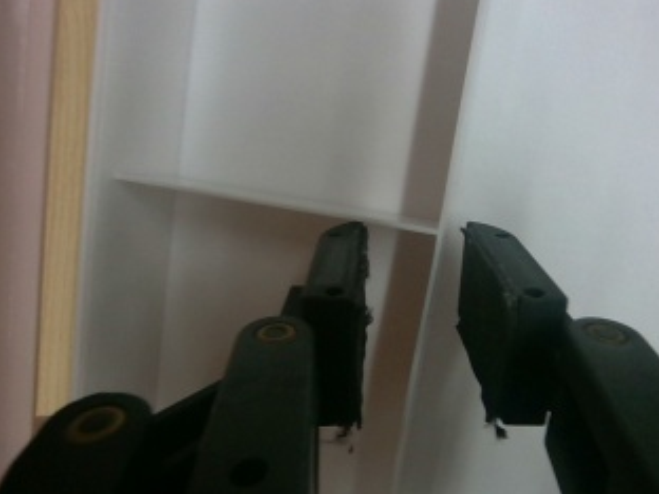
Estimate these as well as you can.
From the lens, the white inner divider at pixel <448, 110> is about 13 cm away.
Of the spot at pixel <560, 309> and the spot at pixel <383, 87>, the more remote from the camera is the spot at pixel <383, 87>.
The direct distance between the spot at pixel <381, 112> and the white inner divider at pixel <448, 110> works out to 2 cm.
